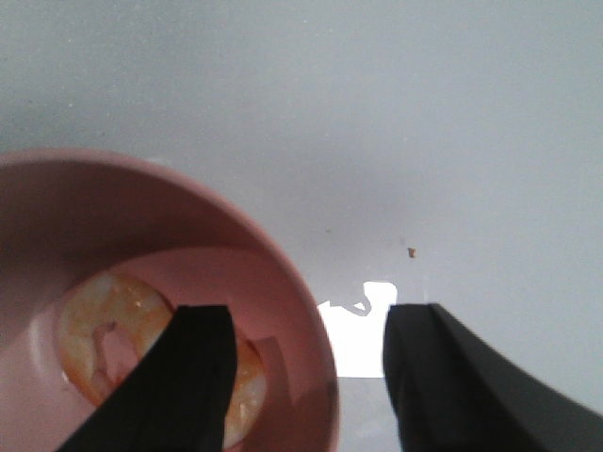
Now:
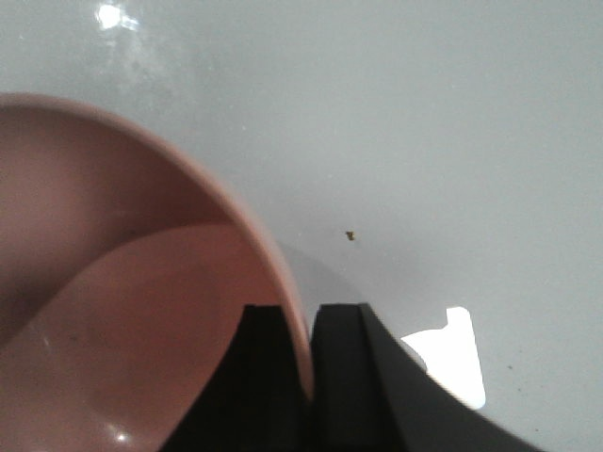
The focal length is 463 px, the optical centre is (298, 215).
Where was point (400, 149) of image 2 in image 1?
[482, 168]
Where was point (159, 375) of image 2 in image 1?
hidden
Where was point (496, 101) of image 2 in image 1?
[585, 144]
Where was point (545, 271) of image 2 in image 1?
[579, 318]
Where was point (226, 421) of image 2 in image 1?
on the gripper
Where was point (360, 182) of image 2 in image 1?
[434, 191]
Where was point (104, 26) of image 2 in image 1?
out of view
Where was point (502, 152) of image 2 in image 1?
[576, 196]
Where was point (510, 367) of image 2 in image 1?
hidden
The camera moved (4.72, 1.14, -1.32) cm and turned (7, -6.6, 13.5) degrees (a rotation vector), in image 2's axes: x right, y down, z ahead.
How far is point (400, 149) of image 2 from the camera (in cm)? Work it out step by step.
Same point in image 1: (482, 168)
Lens distortion: small
With the camera's turn undone = (482, 168) rotated by (-7, 6.6, -13.5) degrees = (534, 173)
Parallax in x = 534 - 400 = 134 px
Pixels from centre = 534 - 298 = 236 px
Depth = (focal length * move right - pixels from centre * move ahead) / parallax = (463 * 4.72 - 236 * (-1.32)) / 134 = (2185.36 - (-311.52)) / 134 = 2496.88 / 134 = 18.6 cm
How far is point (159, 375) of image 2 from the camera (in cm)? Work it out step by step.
Same point in image 1: hidden, so can't triangulate
Depth by eye: about 16.3 cm
